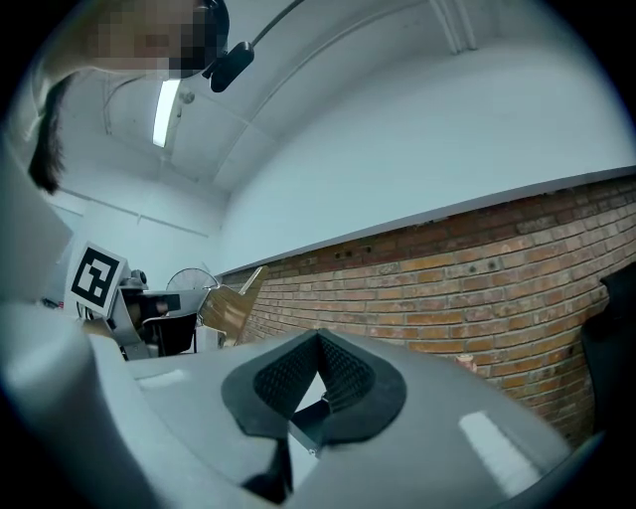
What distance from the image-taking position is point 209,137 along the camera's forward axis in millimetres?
1665

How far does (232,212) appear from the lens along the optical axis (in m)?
2.39

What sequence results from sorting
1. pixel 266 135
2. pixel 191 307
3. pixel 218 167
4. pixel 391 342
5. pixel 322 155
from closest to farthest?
pixel 191 307, pixel 391 342, pixel 322 155, pixel 266 135, pixel 218 167

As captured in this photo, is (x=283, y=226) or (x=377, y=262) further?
(x=283, y=226)

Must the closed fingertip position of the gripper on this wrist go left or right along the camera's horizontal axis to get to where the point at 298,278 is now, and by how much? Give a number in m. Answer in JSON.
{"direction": "left", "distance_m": 0.131}

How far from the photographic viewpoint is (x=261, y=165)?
1.95m

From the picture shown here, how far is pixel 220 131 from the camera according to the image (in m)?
1.62

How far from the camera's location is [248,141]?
5.926 ft

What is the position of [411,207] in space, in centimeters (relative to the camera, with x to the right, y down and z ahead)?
(38.7, -19.1, 54.3)

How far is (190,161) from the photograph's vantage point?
6.574ft

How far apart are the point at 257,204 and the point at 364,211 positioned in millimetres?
1346

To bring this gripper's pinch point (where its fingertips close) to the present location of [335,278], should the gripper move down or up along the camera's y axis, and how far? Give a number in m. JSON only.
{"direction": "down", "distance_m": 0.096}

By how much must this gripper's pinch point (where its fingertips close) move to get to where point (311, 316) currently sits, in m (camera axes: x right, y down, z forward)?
(-0.031, 0.353, 0.823)

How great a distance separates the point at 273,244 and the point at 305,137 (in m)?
1.12

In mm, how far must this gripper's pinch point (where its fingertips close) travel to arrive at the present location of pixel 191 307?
155

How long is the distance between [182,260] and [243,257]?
1759 millimetres

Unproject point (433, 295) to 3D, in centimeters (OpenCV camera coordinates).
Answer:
(48.7, 17.6, 52.7)

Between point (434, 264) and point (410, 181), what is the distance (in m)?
0.38

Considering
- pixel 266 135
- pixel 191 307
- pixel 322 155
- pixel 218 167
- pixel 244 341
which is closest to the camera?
pixel 191 307

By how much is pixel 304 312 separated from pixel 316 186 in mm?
866

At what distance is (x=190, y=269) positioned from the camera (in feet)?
5.98

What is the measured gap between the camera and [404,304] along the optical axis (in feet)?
1.96

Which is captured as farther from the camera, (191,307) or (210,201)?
(210,201)

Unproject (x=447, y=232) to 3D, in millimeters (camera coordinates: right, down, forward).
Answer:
(573, -96, 537)

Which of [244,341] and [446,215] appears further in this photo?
[244,341]

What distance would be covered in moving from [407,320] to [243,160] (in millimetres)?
2927

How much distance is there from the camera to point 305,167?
3.742 feet
